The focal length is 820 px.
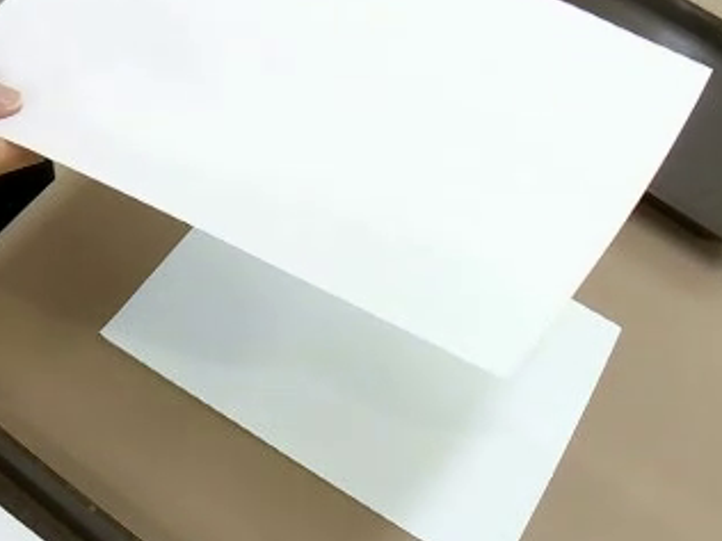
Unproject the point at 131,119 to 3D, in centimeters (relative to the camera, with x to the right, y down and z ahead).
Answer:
(-10.1, -6.9, 35.4)

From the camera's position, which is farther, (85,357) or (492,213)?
(85,357)

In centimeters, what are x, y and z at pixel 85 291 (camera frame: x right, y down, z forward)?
(-18.9, 1.2, 54.4)

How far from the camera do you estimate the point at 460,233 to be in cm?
35.3

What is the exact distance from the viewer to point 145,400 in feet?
1.661

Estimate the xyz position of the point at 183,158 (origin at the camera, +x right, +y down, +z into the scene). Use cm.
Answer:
(-7.5, -4.9, 34.8)

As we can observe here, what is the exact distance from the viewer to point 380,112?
380mm

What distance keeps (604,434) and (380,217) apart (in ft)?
0.923

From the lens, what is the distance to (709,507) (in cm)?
52.3

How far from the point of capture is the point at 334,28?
403 mm

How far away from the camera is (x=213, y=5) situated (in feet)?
1.308

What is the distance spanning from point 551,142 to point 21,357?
35.8 cm

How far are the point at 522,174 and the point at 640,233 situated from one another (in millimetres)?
309

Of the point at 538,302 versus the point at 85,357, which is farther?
the point at 85,357

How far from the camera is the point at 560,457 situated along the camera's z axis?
52.6cm

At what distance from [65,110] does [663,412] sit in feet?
1.448

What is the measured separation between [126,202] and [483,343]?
35.4cm

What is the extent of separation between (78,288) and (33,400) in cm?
8.8

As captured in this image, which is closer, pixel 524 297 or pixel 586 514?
pixel 524 297

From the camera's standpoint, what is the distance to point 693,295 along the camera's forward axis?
2.028ft

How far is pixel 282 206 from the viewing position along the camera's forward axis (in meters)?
0.344
